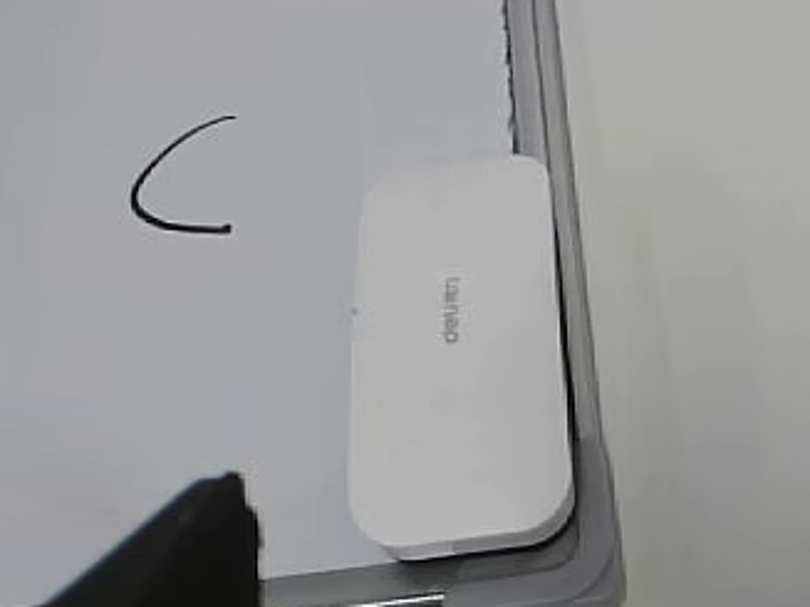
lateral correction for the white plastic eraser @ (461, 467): left
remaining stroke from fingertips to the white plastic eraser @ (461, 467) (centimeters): 18
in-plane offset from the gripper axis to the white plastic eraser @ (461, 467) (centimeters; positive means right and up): -3, -10
